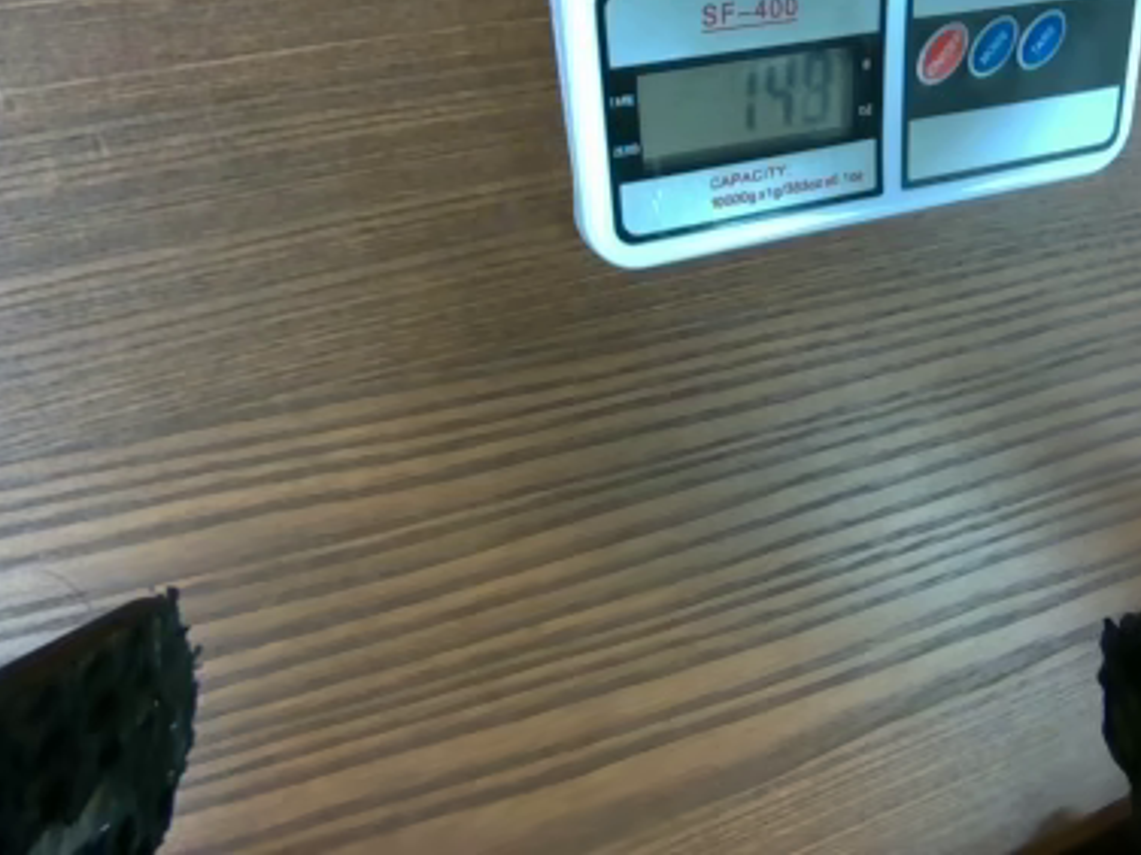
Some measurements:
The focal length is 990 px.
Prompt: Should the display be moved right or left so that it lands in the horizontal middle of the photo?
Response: left

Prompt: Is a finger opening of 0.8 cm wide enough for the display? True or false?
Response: false

